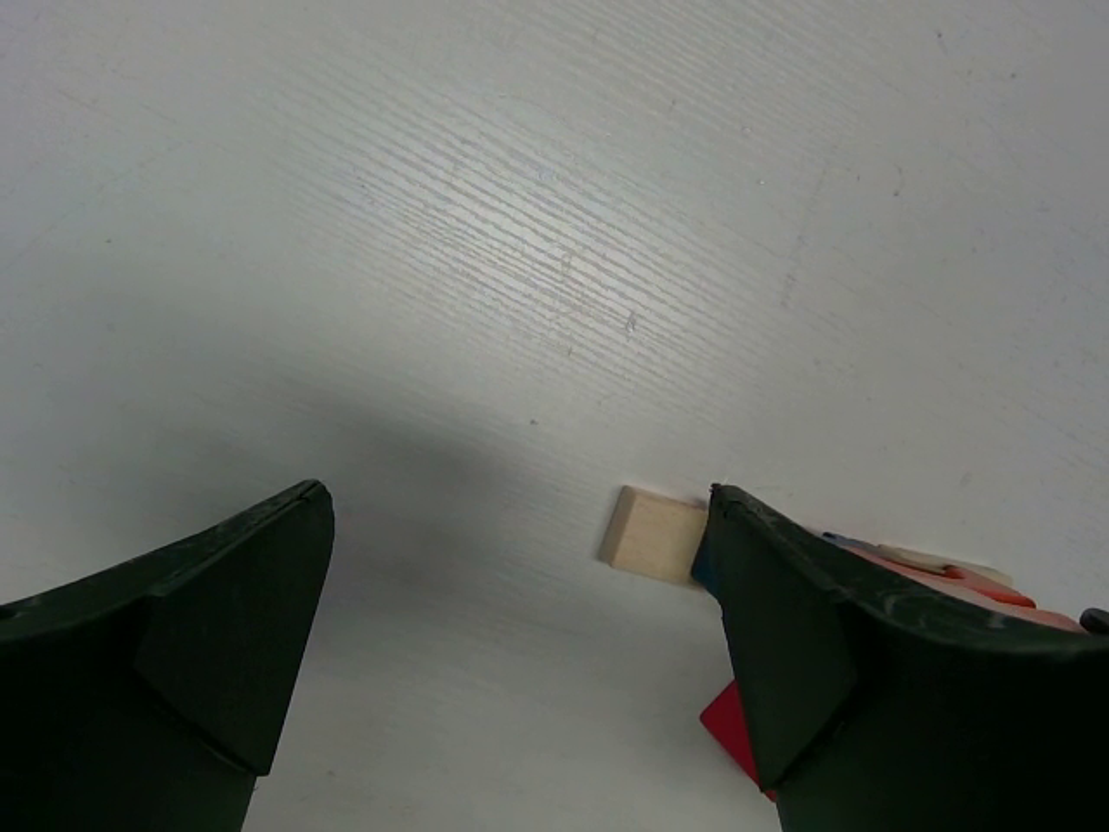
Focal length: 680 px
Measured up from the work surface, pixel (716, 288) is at 0.0 centimetres.
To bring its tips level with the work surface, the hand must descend 10.4 centimetres.
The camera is 24.8 centimetres above the work surface.
